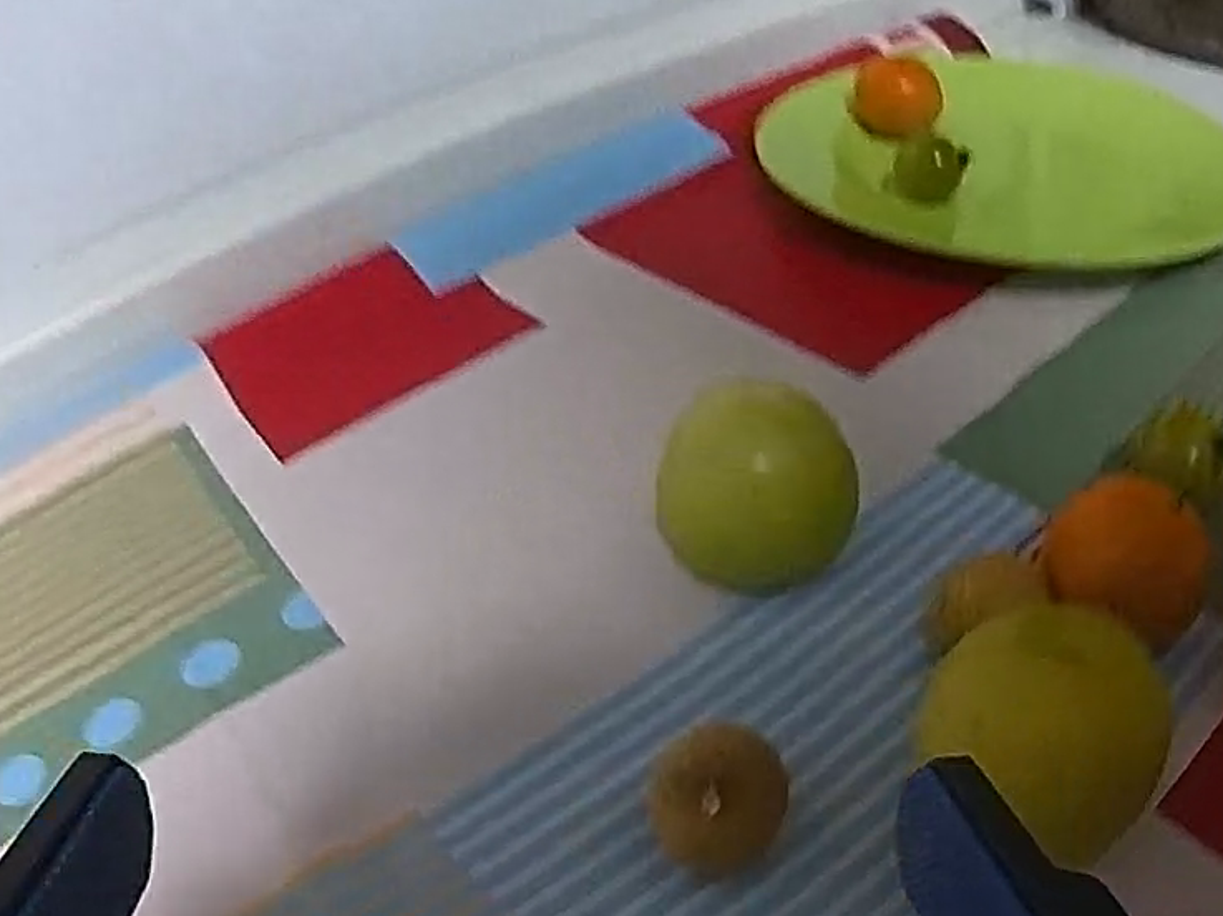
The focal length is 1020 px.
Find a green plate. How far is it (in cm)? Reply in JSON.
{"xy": [1092, 171], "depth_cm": 37.2}
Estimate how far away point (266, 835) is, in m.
0.214
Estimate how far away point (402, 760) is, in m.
0.224
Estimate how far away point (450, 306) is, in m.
0.374
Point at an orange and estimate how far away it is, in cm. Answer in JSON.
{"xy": [1129, 553], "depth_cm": 18.5}
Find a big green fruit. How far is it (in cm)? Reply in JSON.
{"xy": [760, 472], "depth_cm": 22.2}
